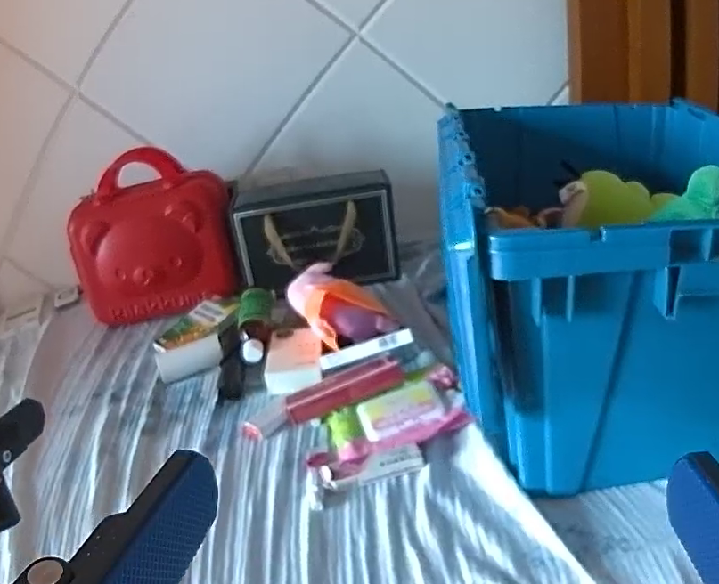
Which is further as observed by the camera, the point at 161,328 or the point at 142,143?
the point at 142,143

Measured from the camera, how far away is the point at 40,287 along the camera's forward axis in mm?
1167

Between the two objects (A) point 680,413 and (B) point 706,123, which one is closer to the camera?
(A) point 680,413

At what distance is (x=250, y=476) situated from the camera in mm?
594

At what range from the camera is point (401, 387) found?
654 millimetres

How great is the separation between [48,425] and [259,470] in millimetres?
376

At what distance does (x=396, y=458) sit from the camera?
0.57 m

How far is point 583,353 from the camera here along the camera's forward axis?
39.7 centimetres

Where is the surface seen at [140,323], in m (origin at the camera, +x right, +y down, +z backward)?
(-0.411, 0.058, -0.973)

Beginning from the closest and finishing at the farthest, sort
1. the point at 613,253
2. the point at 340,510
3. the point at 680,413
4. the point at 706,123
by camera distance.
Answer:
the point at 613,253 → the point at 680,413 → the point at 340,510 → the point at 706,123

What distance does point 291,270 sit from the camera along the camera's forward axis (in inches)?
37.84

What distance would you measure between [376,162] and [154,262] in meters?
0.51

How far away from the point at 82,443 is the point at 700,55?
134.8 cm

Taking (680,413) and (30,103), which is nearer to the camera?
(680,413)

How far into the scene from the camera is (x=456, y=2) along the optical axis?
100.7 cm

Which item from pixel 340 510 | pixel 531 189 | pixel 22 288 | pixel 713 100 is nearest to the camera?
pixel 340 510

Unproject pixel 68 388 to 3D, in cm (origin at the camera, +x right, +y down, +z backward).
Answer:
(-48.4, 15.4, -80.8)

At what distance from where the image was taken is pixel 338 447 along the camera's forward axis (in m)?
0.61

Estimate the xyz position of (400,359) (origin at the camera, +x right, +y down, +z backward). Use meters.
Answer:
(0.053, 0.088, -0.718)

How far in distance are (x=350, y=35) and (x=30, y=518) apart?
39.06 inches

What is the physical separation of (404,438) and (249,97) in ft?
2.53

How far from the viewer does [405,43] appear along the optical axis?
1038mm

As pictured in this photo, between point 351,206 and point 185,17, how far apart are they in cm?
53.1
